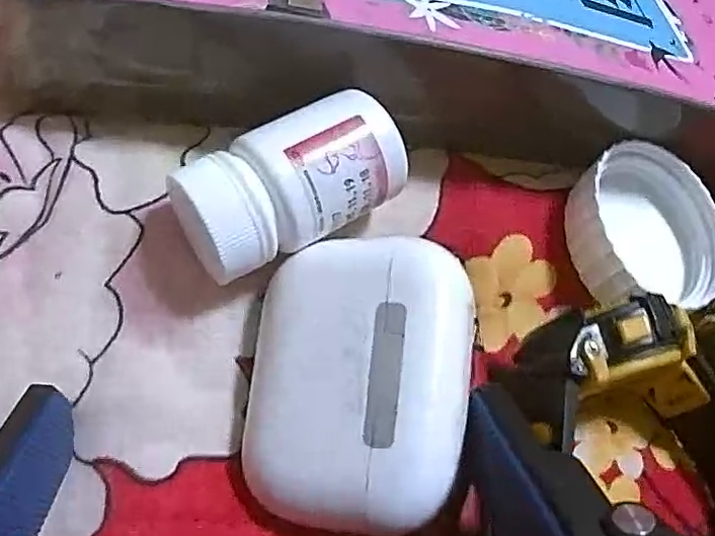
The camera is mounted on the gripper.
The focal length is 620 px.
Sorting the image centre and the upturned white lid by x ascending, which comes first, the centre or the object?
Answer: the centre
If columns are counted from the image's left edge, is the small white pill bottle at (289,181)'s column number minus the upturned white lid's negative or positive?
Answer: negative
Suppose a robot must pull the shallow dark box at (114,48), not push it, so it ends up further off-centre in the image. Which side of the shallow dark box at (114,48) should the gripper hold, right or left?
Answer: left
